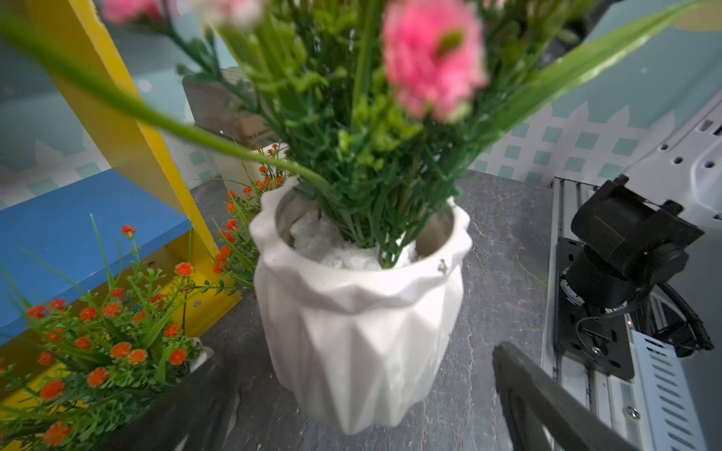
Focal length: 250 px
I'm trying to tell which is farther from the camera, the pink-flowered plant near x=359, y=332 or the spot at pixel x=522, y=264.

spot at pixel x=522, y=264

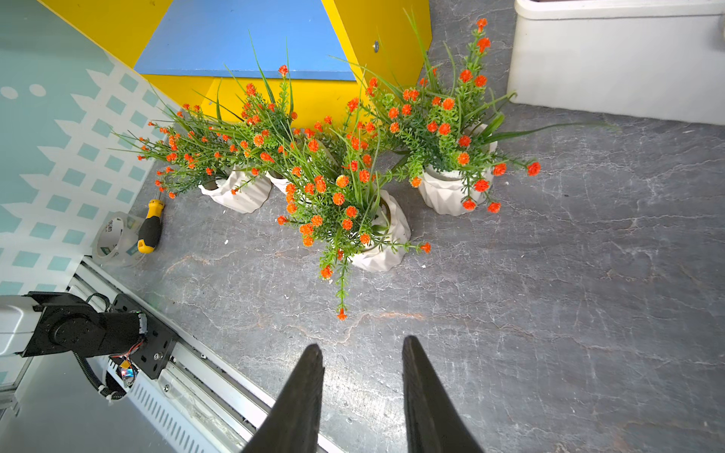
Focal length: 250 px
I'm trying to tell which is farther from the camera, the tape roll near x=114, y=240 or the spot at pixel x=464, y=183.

tape roll near x=114, y=240

